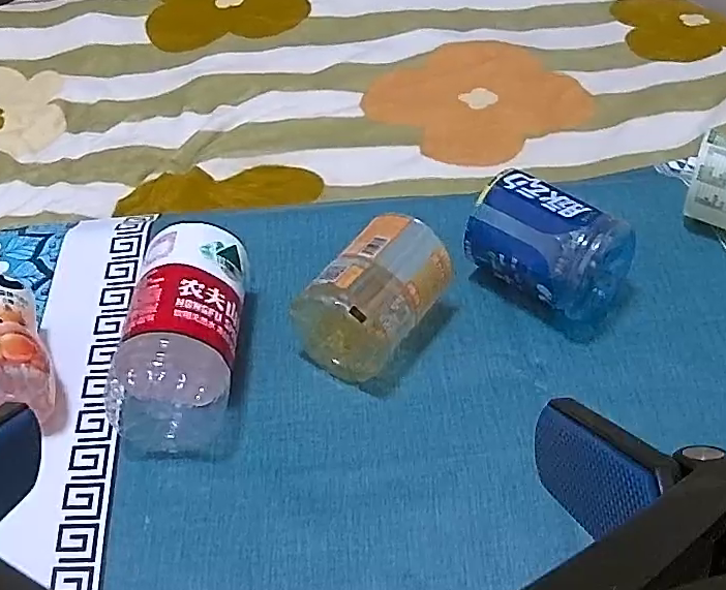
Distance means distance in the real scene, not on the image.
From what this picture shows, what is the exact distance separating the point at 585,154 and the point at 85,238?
0.570 meters

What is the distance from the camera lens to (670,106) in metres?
0.885

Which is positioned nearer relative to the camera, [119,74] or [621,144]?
[621,144]

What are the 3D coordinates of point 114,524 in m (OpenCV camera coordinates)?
(-0.119, 0.115, 0.353)

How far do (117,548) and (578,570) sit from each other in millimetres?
318

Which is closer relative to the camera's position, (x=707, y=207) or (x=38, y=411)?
(x=38, y=411)

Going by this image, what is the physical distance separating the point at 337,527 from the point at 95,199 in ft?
2.025

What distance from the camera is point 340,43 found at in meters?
1.035

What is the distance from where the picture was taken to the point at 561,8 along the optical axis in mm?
1103

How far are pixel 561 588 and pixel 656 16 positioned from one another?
46.73 inches

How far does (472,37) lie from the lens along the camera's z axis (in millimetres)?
1044

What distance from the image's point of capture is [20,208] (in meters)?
0.830

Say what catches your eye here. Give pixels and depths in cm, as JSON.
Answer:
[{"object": "flowered quilt", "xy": [201, 74], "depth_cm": 100.6}, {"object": "blue cloth", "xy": [407, 478], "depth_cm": 37.2}]

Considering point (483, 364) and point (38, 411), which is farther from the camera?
point (483, 364)

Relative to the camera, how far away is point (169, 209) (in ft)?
2.699

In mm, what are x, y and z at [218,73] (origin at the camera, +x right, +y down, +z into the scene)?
(-194, -300, 1006)

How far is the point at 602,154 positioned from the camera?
2.745 feet

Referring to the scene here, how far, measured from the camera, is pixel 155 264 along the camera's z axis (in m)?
0.406
